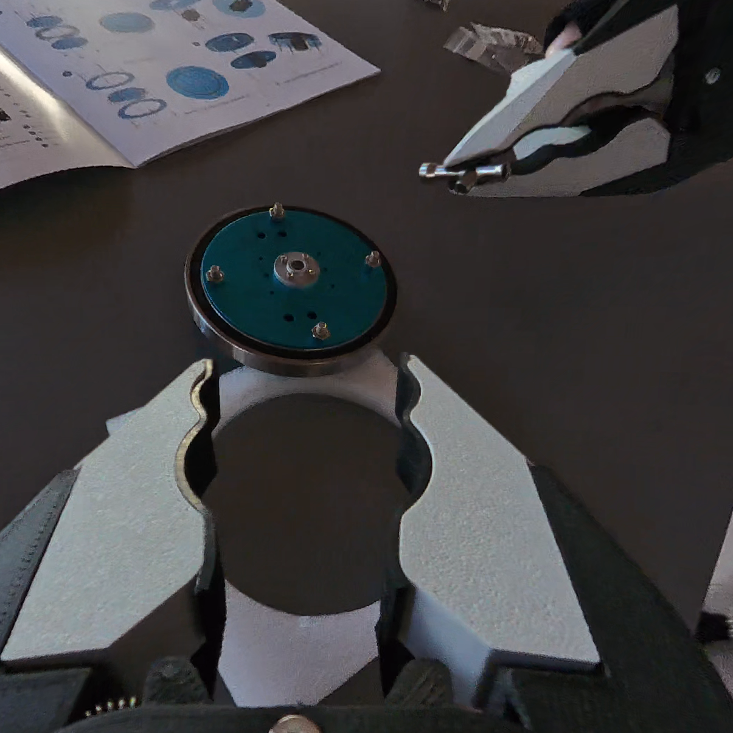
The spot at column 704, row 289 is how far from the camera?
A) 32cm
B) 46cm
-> A
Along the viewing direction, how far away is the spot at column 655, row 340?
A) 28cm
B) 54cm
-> A
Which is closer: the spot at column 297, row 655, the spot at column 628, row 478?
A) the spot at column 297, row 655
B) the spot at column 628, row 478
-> A
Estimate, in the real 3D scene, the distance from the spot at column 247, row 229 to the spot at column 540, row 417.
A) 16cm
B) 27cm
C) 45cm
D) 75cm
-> A
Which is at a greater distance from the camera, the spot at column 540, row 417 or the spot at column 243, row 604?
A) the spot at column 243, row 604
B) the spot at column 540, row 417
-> B
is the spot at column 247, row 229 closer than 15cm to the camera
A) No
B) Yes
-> A
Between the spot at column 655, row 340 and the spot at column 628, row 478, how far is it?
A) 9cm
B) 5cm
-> A
